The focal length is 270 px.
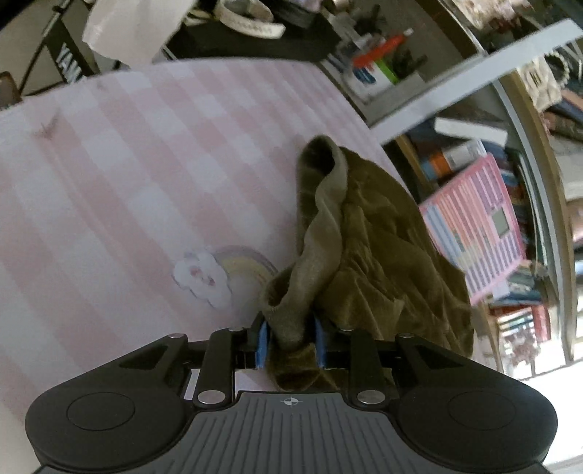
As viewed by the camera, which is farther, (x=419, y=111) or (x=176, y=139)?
(x=419, y=111)

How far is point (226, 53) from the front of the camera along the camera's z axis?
242 mm

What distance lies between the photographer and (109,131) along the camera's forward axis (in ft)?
0.43

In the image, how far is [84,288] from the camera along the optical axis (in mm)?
103

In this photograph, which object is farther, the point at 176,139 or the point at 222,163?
the point at 222,163

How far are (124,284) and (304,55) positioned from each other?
17.37 inches

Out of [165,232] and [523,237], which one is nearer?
[165,232]

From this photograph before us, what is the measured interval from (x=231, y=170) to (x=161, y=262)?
9.3 centimetres

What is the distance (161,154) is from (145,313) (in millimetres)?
102

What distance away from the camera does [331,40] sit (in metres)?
0.39

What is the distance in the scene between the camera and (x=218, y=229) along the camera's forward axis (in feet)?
0.56

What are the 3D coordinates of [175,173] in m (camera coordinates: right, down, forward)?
(-0.076, -0.051, 0.160)

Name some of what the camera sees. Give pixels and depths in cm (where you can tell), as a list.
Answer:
- olive garment (371,255)
- pink chart (484,233): 48.0 cm

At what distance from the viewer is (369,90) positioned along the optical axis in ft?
1.57

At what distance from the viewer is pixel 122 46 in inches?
7.95

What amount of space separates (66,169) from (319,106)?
33.9cm

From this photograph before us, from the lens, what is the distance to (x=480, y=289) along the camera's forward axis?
53.9cm

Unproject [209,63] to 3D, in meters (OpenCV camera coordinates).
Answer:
(-0.084, -0.192, 0.220)
